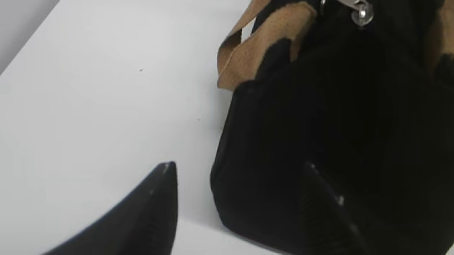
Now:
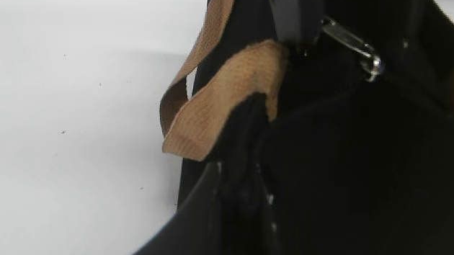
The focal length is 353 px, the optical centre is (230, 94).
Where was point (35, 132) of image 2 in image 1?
[122, 70]
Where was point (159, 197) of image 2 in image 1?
[214, 127]
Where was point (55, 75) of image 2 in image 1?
[138, 25]
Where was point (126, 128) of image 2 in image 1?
[191, 72]
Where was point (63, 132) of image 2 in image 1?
[141, 70]
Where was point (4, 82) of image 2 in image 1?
[99, 28]
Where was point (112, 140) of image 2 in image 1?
[180, 80]
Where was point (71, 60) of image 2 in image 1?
[150, 13]
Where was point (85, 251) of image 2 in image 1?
[157, 158]
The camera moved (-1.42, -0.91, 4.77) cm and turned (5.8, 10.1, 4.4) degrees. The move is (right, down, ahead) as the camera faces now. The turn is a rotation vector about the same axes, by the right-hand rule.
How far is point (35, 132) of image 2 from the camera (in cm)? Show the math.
In image 1: (122, 70)
Lens distortion: small
Corrected for the turn = (122, 70) rotated by (-5.8, -10.1, -4.4) degrees = (49, 117)
Disparity in y = 117 - 132 = -15 px
Pixels from centre = 117 - 94 = 23 px
Depth = (focal length · move down - pixels from centre · move ahead) / disparity = (353 · (-0.91) - 23 · 4.77) / (-15) = (-321.23 - 109.71) / (-15) = -430.94 / (-15) = 28.7 cm
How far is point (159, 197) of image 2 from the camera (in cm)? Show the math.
In image 1: (214, 127)
Lens distortion: small
Corrected for the turn = (214, 127) rotated by (-5.8, -10.1, -4.4) degrees = (154, 168)
Disparity in y = 168 - 197 = -29 px
Pixels from centre = 168 - 94 = 74 px
Depth = (focal length · move down - pixels from centre · move ahead) / disparity = (353 · (-0.91) - 74 · 4.77) / (-29) = (-321.23 - 352.98) / (-29) = -674.21 / (-29) = 23.2 cm
